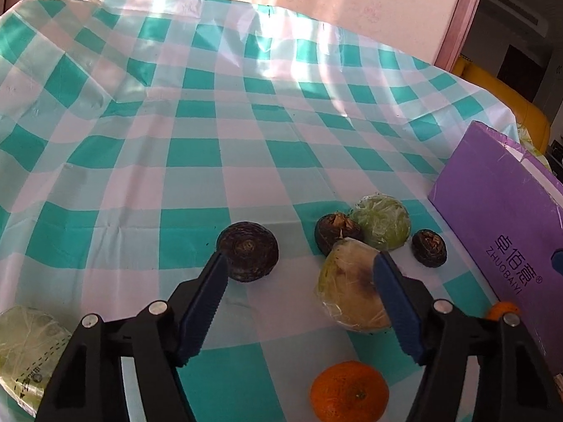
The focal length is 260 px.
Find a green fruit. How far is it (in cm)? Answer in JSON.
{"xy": [384, 221], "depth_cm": 20.3}
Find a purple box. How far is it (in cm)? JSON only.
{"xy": [511, 213], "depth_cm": 18.7}
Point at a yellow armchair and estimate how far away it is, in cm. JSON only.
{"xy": [500, 90], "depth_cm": 106.9}
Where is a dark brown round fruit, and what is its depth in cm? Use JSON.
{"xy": [250, 249], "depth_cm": 15.3}
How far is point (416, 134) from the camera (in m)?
0.49
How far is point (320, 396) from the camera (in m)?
0.09
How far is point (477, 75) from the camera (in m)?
1.13
